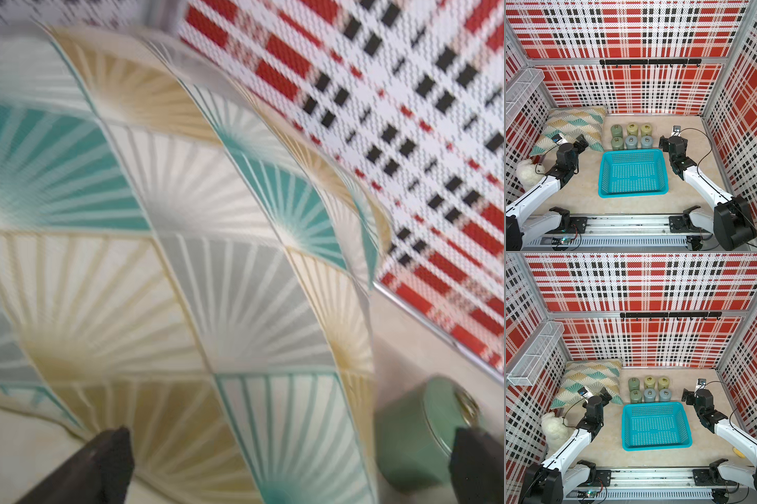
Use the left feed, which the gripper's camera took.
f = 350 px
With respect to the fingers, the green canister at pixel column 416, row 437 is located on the right.
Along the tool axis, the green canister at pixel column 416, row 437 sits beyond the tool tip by 14.5 cm.
